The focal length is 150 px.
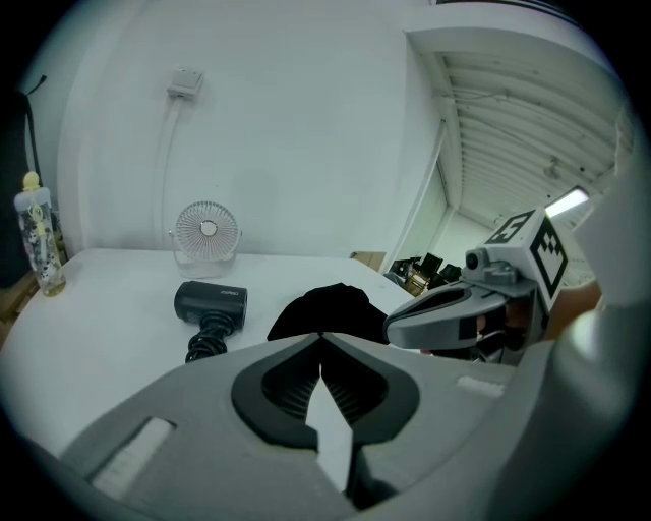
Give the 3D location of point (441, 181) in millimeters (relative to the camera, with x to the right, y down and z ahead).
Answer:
(2461, -1595, 2503)

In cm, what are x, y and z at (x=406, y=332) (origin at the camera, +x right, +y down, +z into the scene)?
(6.9, 6.1, 11.1)

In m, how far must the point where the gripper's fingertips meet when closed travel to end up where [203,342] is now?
0.173

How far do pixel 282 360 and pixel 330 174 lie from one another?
756 mm

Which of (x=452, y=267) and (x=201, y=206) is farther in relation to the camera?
(x=452, y=267)

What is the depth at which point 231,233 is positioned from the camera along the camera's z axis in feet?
1.121

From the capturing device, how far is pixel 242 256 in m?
0.490

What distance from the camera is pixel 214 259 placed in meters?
0.301

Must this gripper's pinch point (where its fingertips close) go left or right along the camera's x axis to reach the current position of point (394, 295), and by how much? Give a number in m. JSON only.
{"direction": "right", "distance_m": 0.278}

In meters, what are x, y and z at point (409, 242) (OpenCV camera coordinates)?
(1.633, -0.304, 2.658)

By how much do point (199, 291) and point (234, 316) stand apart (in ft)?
0.232

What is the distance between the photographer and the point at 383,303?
49.2 centimetres

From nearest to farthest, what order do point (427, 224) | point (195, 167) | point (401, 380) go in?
point (401, 380) < point (195, 167) < point (427, 224)

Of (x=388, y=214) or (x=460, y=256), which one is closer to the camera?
(x=388, y=214)

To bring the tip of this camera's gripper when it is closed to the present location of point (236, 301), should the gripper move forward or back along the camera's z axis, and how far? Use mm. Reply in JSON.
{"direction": "forward", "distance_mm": 113}

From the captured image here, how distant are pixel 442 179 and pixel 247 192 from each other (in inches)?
143.81

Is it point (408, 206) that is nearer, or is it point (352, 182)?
point (352, 182)

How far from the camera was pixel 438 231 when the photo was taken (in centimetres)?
394.3

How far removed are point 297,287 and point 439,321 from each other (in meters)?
0.379

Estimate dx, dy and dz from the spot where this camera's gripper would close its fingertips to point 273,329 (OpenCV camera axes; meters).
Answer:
(-0.101, 0.079, 0.157)

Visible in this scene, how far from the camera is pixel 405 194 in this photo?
127.3 centimetres

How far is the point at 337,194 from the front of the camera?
2.507 ft

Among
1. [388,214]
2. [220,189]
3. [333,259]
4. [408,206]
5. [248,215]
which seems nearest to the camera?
[220,189]

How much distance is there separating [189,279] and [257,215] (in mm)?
340

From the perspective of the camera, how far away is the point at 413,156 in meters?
1.068

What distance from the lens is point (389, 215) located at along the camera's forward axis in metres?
1.235

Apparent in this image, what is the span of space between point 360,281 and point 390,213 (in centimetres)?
89.8
